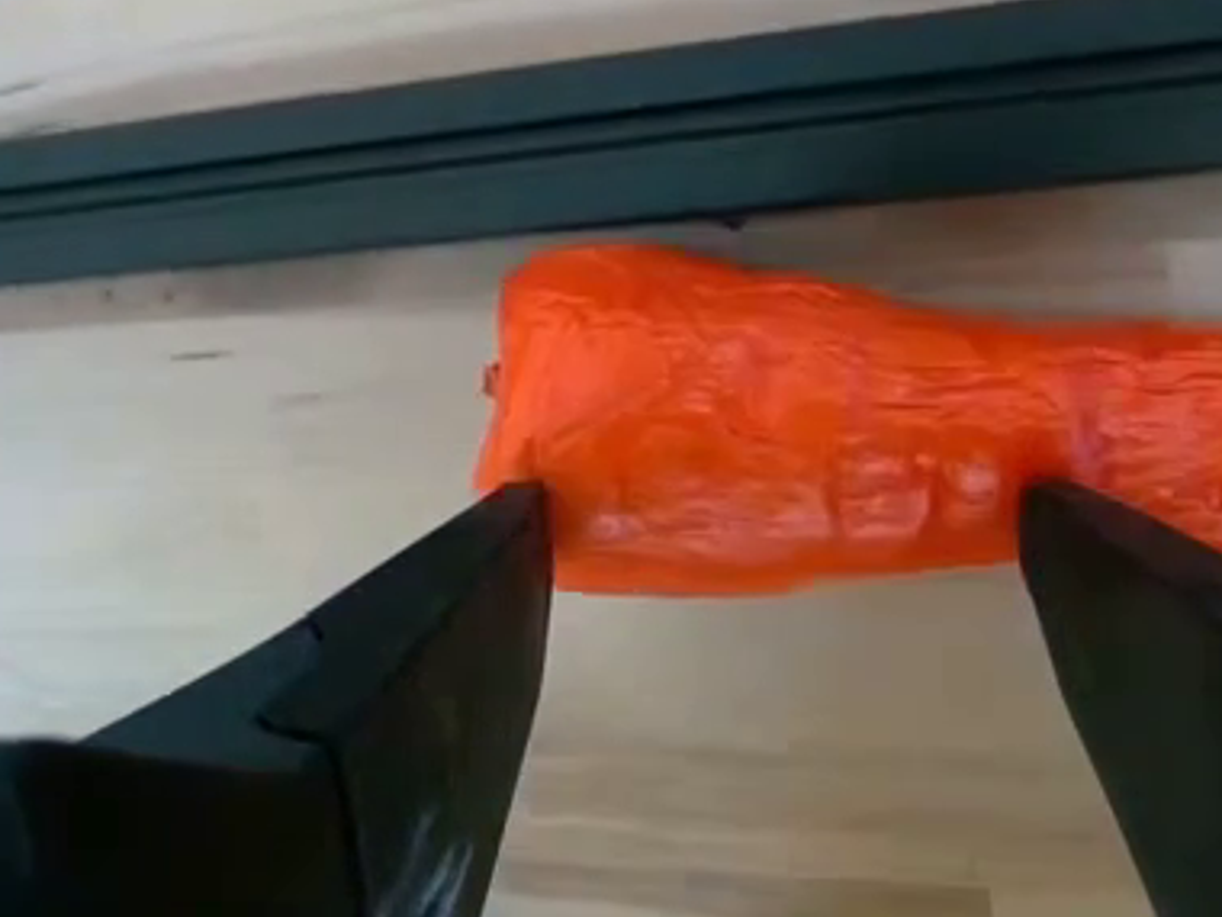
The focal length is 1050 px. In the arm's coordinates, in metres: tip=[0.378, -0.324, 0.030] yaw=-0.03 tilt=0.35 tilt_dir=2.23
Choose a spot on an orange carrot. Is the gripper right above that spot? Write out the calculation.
Orange carrot: pixel (1008, 452)
Going straight down, the gripper lands at: (792, 526)
Error right in the image: about 0.022 m
Error up in the image: about 0.009 m
Image right, in the arm's axes = (cos(yaw), sin(yaw)) = (cos(-0.03), sin(-0.03)) = (1.000, -0.030)
Image up, in the arm's axes = (-sin(yaw), cos(yaw)) = (0.030, 1.000)
Move = error right * image right + error up * image up = 0.022 * (1.000, -0.030) + 0.009 * (0.030, 1.000) = (0.022, 0.008) m
Goal = tip + move = (0.378, -0.324) + (0.022, 0.008) = (0.400, -0.316) m
Distance to move = sqrt(0.022^2 + 0.008^2) = 0.023 m
Lined up (within 0.02 m)? 0.023 >= 0.02, so no
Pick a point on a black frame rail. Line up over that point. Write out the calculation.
Black frame rail: pixel (718, 91)
Going straight down, the gripper lands at: (792, 526)
Error right in the image: about -0.011 m
Error up in the image: about 0.048 m
Image right, in the arm's axes = (cos(yaw), sin(yaw)) = (cos(-0.03), sin(-0.03)) = (1.000, -0.030)
Image up, in the arm's axes = (-sin(yaw), cos(yaw)) = (0.030, 1.000)
Move = error right * image right + error up * image up = -0.011 * (1.000, -0.030) + 0.048 * (0.030, 1.000) = (-0.010, 0.048) m
Goal = tip + move = (0.378, -0.324) + (-0.010, 0.048) = (0.368, -0.276) m
Distance to move = sqrt((-0.010)^2 + 0.048^2) = 0.049 m
Lined up to begin with (within 0.02 m)? 0.049 >= 0.02, so no
